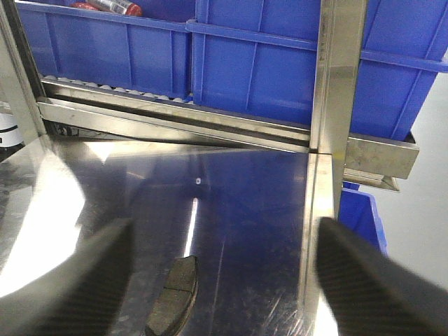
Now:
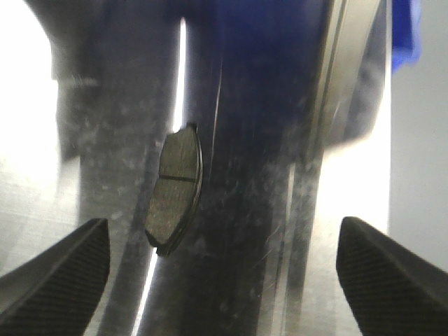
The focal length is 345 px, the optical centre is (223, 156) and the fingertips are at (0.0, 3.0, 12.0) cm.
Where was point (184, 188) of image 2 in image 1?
[182, 296]
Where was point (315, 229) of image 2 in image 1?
out of view
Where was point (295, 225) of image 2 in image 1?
[266, 333]
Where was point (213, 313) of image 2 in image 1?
out of view
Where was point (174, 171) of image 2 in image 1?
[176, 284]
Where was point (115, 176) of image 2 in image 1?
[129, 290]
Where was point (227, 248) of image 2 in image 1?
out of view
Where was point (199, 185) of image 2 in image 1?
[193, 298]
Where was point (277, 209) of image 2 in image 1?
[252, 320]
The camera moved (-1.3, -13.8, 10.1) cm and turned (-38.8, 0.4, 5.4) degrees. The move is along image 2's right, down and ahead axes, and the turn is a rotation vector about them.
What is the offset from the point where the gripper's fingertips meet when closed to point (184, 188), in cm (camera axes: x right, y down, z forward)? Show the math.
Same point in image 1: (182, 296)
Lens distortion: small
With the camera's turn undone = (182, 296) rotated by (38.8, -0.4, -5.4) degrees = (183, 56)
Disparity in y = 56 - 188 = -132 px
Pixels from centre = 56 - 156 = -100 px
Depth = (focal length · move down - pixels from centre · move ahead) / disparity = (345 · (-13.8) - (-100) · 10.1) / (-132) = (-4761 - (-1010)) / (-132) = -3751 / (-132) = 28.4 cm
Right of the camera = (x - centre x) · depth / focal length = (184 - 223) · 28.4 / 345 = -3.2 cm
Down from the camera = (y - centre y) · depth / focal length = (188 - 156) · 28.4 / 345 = 2.6 cm
Offset = (right, down, depth) - fingertips = (-3.2, 2.6, 28.4) - (0.0, 3.0, 12.0) = (-3.2, -0.4, 16.4) cm
Would the fingertips close on that exact spot? no
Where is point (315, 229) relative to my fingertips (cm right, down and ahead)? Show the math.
Same point in image 1: out of view, so can't triangulate
Estimated depth ≈ 27.3 cm
Right of the camera = (x - centre x) · depth / focal length = (315 - 223) · 27.3 / 345 = 7.3 cm
Down from the camera = (y - centre y) · depth / focal length = (229 - 156) · 27.3 / 345 = 5.8 cm
Offset = (right, down, depth) - fingertips = (7.3, 5.8, 27.3) - (0.0, 3.0, 12.0) = (7.3, 2.8, 15.3) cm
Would the fingertips close on that exact spot? no
